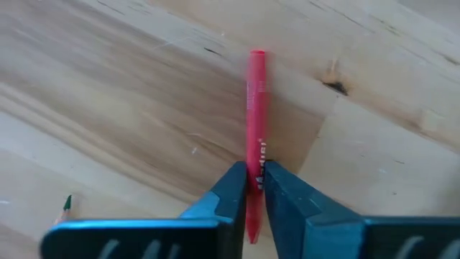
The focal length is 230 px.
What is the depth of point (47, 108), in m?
0.104
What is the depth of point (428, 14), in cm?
9.8
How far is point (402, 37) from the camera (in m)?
0.099
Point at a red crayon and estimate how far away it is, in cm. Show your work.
Position in the image: (257, 96)
Opposite edges: (256, 242), (257, 50)
Apparent size = sqrt((257 - 256)**2 + (242 - 50)**2) = 192 px
Real size ~ 7.9 cm
Depth = focal length * real size / apparent size = 230 * 7.9 / 192 = 9.5 cm
